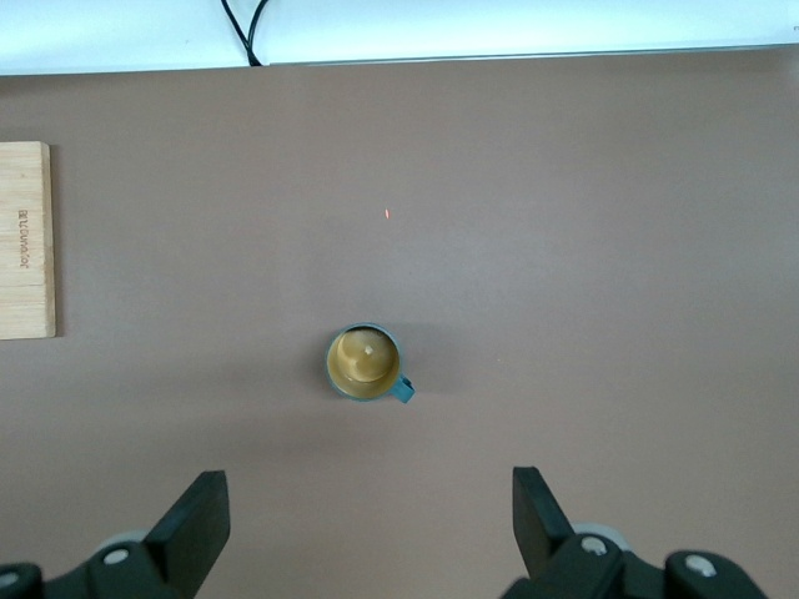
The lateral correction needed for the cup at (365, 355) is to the left.
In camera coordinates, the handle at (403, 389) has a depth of 0.524 meters.
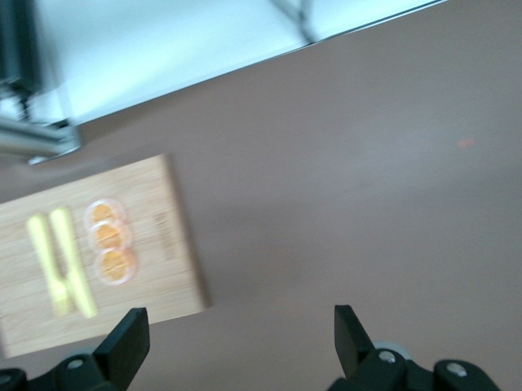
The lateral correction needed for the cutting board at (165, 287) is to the left.
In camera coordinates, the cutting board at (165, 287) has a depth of 0.461 meters.
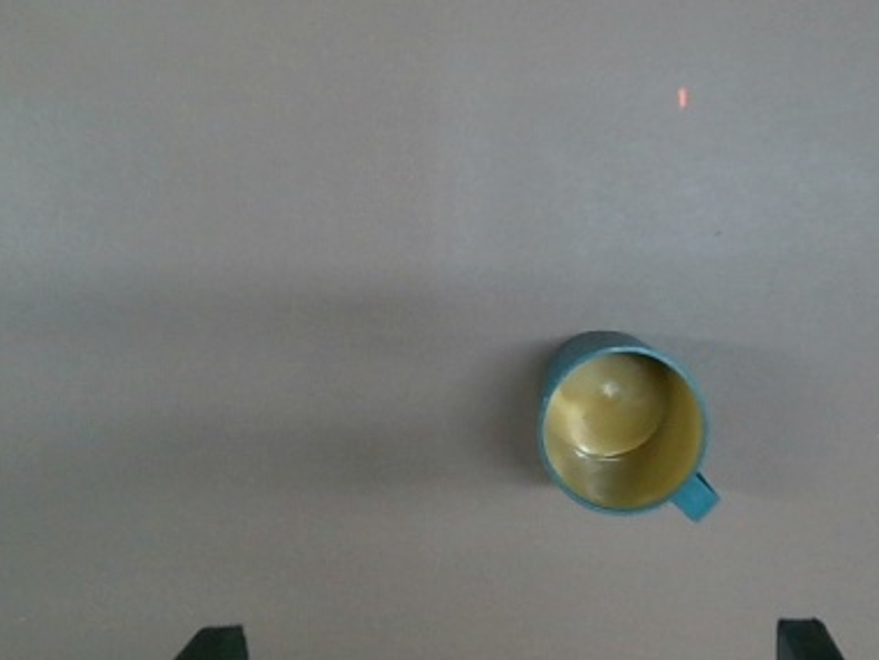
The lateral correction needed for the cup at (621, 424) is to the right.
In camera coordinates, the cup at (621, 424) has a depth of 0.521 meters.
